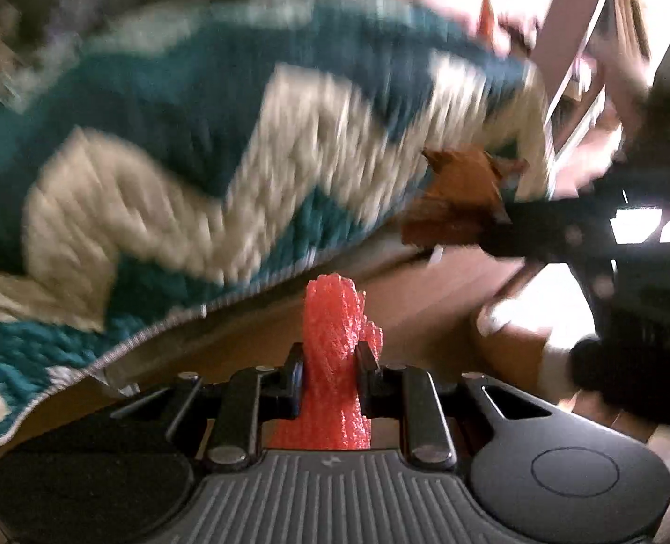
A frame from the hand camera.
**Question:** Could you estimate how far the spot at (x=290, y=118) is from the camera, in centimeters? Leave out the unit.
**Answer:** 20.6

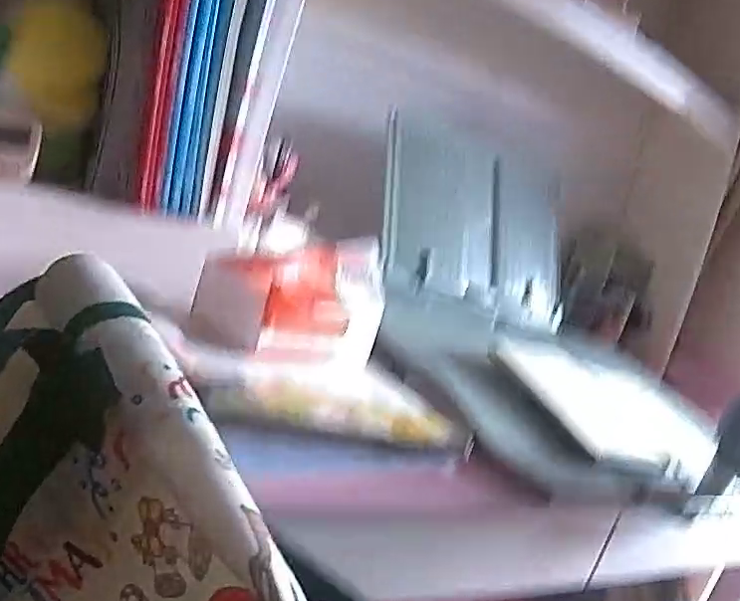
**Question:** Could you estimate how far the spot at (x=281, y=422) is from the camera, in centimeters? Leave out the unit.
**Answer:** 45.0

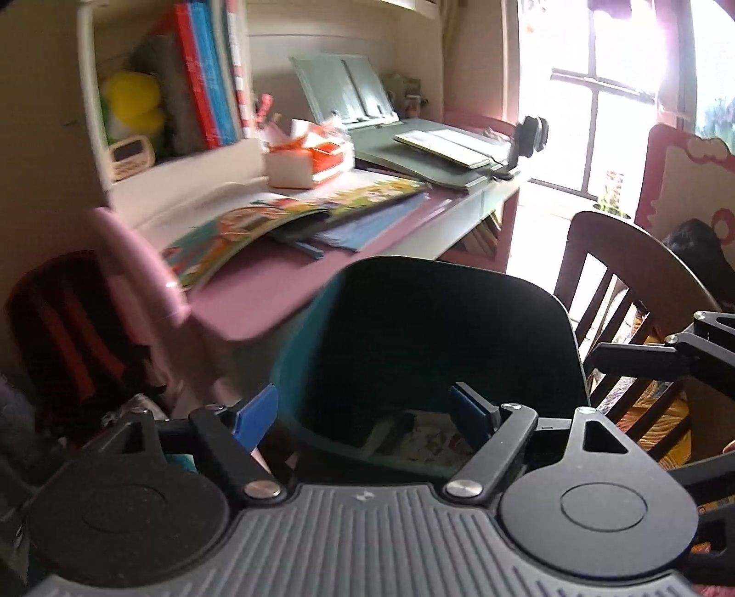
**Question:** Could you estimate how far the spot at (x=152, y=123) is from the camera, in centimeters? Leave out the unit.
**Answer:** 45.3

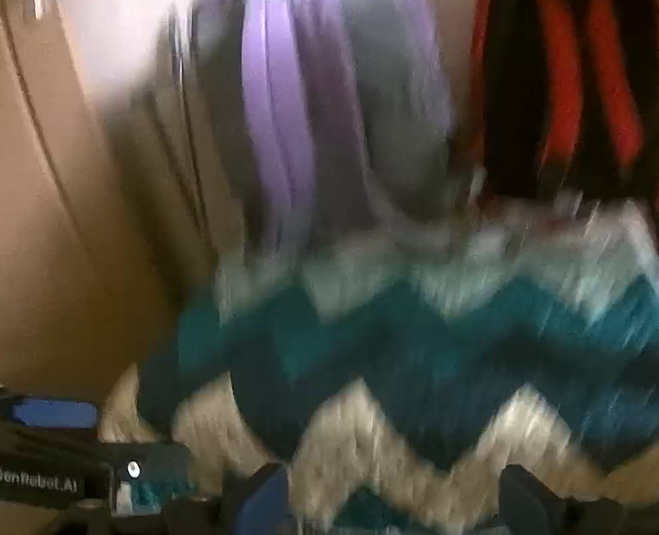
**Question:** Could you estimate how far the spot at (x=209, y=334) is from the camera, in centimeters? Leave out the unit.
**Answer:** 61.6

